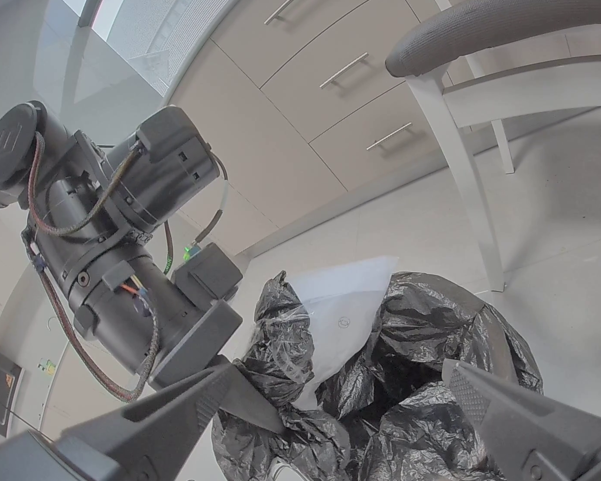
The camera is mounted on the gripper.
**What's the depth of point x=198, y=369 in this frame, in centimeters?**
8.4 centimeters, roughly.

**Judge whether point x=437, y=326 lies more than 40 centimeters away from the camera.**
No.

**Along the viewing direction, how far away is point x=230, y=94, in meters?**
Around 0.623 meters.

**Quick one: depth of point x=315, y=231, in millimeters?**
Around 1016 millimeters.

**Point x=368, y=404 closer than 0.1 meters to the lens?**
No.

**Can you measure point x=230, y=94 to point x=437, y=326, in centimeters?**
They're about 77.8 centimeters apart.

